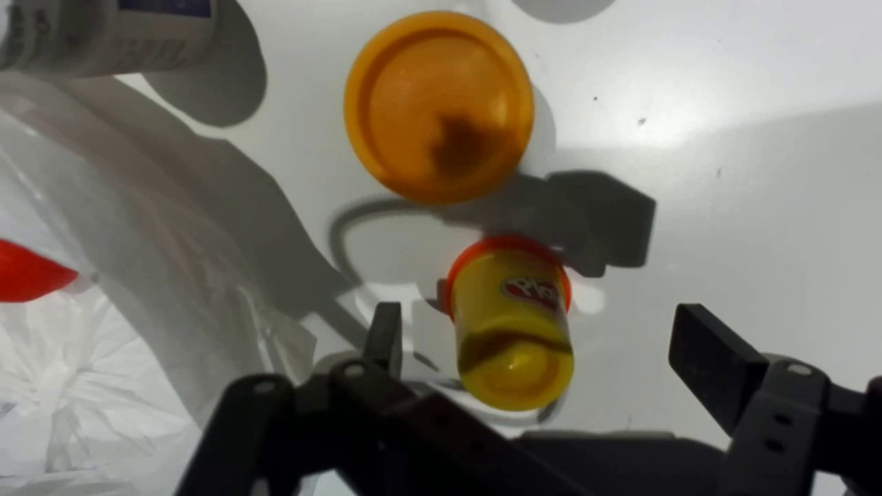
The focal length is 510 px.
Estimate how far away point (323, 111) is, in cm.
19.4
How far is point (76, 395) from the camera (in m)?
0.243
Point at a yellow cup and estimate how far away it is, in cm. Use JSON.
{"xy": [514, 331], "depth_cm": 16.2}
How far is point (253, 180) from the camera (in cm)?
20.7
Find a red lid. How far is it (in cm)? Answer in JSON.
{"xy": [508, 246], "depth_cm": 20.3}
